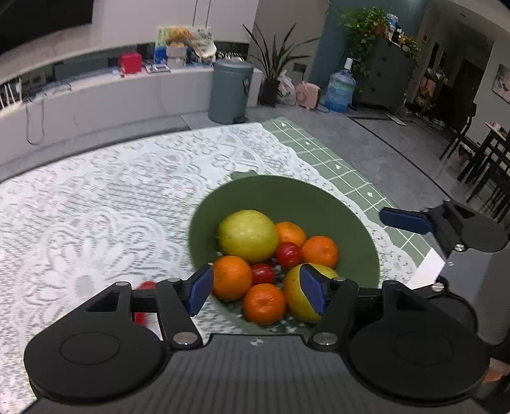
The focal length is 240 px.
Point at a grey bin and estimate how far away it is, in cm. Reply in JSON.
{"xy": [231, 75], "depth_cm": 122.8}
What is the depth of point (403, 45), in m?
2.078
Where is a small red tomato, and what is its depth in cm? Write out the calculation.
Location: (287, 255)
Endpoints: (275, 255), (301, 255)
Apparent size = 301 - 275 = 26 px
Actual size: about 2.9 cm
Distance from the camera = focal length * actual size / apparent size = 240 * 2.9 / 26 = 26.8 cm
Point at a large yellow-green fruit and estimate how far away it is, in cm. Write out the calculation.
Location: (247, 235)
Endpoints: (219, 225), (277, 244)
Apparent size = sqrt((277 - 219)^2 + (244 - 225)^2) = 61 px
Actual size: about 6.9 cm
Distance from the camera = focal length * actual size / apparent size = 240 * 6.9 / 61 = 27.1 cm
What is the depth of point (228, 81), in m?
1.257
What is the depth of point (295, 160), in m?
0.488
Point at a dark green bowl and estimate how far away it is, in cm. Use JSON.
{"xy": [284, 199], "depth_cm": 30.2}
